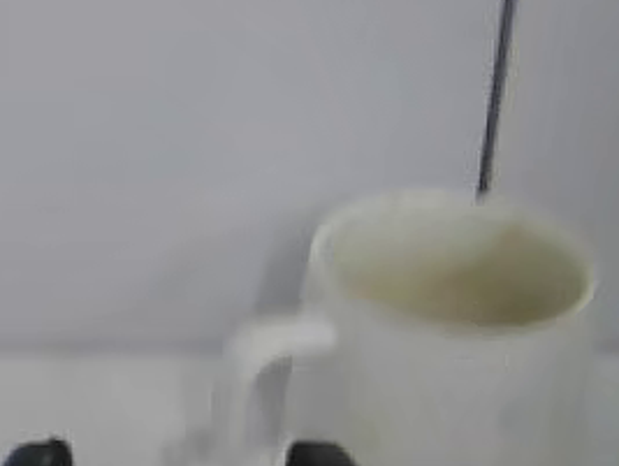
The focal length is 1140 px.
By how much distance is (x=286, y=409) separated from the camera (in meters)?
0.356

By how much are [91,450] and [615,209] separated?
20.8 centimetres

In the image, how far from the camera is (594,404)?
1.485ft

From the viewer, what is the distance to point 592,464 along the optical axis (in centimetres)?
42.3

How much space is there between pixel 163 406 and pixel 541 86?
179 millimetres

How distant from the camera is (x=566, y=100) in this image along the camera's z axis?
1.342ft

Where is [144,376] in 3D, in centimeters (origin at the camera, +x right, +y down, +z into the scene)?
(-6.4, 5.7, 44.4)

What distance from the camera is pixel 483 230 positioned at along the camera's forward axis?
42.7cm

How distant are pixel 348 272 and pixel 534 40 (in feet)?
0.324

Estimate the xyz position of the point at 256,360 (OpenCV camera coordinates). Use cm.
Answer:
(-1.6, 3.8, 34.1)

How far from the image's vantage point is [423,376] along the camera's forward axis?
1.061ft

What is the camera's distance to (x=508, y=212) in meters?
0.427

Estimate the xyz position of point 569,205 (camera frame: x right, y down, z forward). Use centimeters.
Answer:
(9.2, -1.0, 42.9)

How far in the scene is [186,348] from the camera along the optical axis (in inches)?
17.71

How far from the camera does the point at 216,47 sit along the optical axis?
1.261ft

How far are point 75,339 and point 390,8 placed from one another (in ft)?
0.580

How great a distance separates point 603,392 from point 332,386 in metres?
0.167
